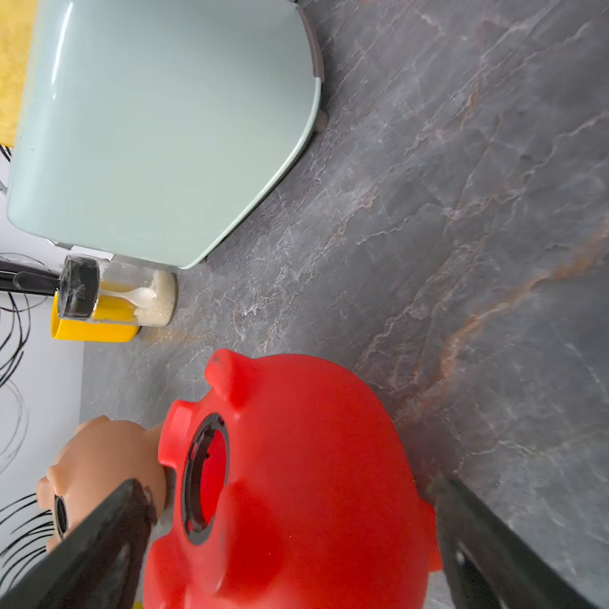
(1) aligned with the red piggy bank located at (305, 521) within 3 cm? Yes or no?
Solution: Yes.
